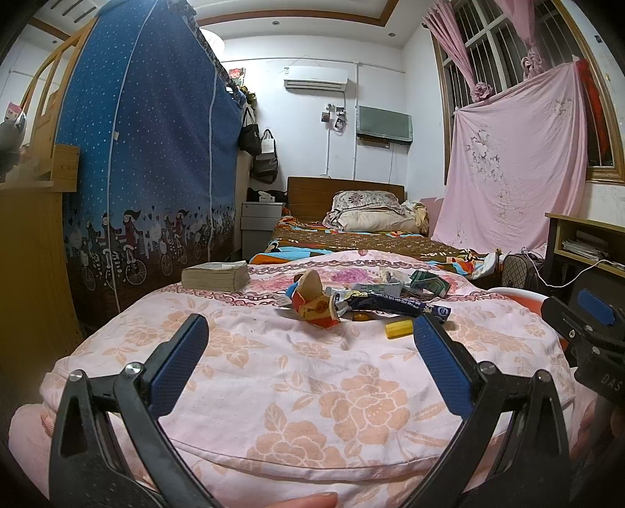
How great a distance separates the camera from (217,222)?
1451 millimetres

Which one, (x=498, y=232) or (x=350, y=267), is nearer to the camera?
(x=350, y=267)

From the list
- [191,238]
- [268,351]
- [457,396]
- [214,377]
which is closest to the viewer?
[457,396]

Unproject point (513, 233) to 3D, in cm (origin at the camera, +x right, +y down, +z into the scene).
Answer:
(125.2, -9.9, 107.2)

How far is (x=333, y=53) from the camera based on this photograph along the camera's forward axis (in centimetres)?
238.9

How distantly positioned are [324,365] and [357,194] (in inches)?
92.76

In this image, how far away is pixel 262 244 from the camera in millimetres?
2338

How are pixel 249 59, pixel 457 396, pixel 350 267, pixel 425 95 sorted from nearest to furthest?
pixel 457 396, pixel 350 267, pixel 425 95, pixel 249 59

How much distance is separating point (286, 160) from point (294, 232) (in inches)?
49.11

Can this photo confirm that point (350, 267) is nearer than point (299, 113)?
Yes

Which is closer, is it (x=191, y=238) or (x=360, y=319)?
(x=360, y=319)

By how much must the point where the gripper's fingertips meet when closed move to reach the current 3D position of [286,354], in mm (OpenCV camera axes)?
(-18, 52, 55)

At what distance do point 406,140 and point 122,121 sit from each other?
2867mm

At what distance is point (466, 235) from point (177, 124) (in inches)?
76.48

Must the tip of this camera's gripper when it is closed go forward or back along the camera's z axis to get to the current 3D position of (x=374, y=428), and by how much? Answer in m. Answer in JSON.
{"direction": "back", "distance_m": 0.020}

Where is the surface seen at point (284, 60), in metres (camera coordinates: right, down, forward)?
(-0.309, -2.443, 2.402)

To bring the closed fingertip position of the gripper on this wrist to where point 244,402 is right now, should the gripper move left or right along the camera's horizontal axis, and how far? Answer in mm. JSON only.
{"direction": "left", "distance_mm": 41}

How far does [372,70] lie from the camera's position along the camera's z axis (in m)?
2.45

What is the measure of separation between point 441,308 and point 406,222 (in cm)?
218.5

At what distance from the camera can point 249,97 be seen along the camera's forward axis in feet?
7.62

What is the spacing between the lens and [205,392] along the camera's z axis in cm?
13.1

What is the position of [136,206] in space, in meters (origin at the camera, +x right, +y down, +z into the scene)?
(-0.588, -0.148, 0.660)

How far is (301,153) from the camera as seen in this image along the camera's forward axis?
2.67 m

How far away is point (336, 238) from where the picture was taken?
1697 millimetres

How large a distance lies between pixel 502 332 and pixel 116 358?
38.9cm

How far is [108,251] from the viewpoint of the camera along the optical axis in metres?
0.57

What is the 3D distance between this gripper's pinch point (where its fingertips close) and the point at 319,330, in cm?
11.8
